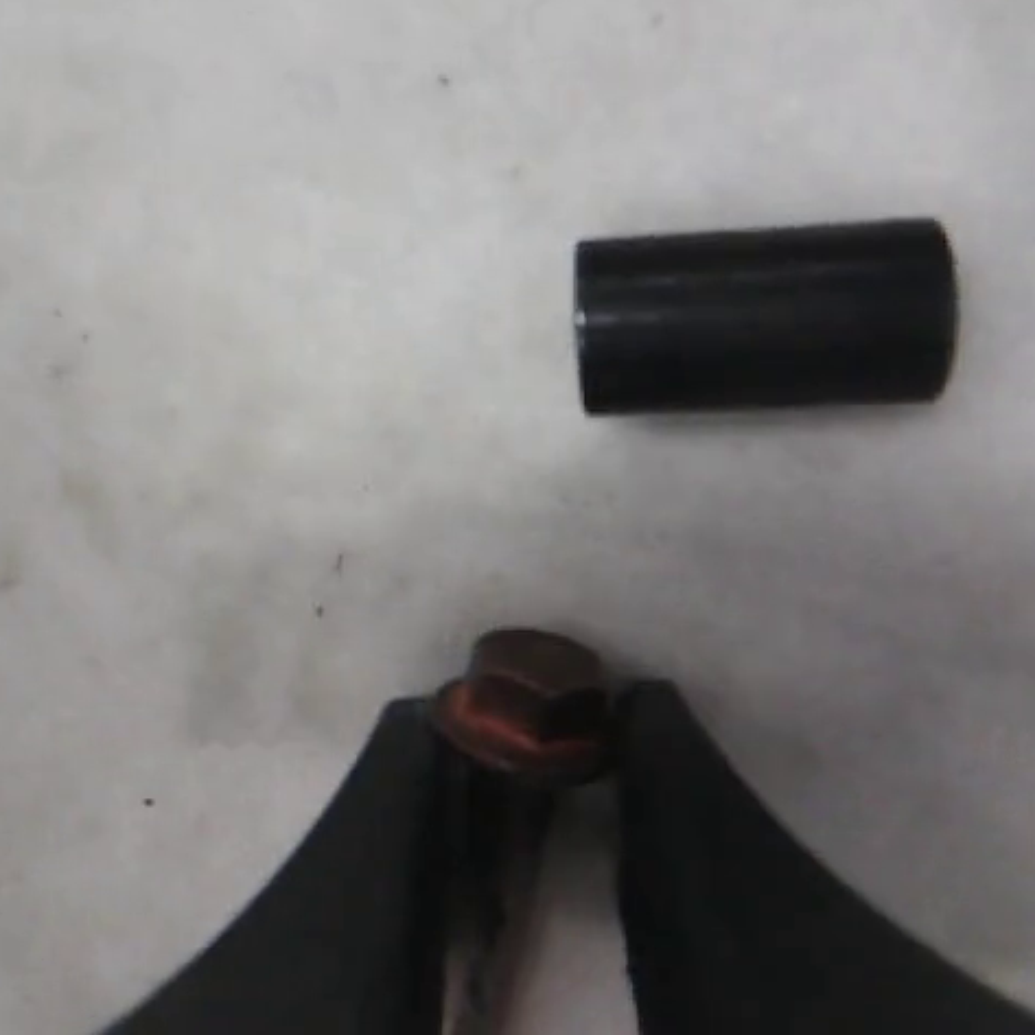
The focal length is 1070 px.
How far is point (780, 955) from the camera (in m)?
0.069
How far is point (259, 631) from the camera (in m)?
0.124
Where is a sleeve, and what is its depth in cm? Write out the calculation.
Pixel: (766, 314)
Edge pixels: (574, 323), (957, 309)
Apparent size = √((957 − 574)² + (323 − 309)²) = 383 px
True size ≈ 3.5 cm
Depth = focal length × true size ÷ apparent size = 1070 × 3.5 ÷ 383 = 9.8 cm
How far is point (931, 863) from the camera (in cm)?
12.2
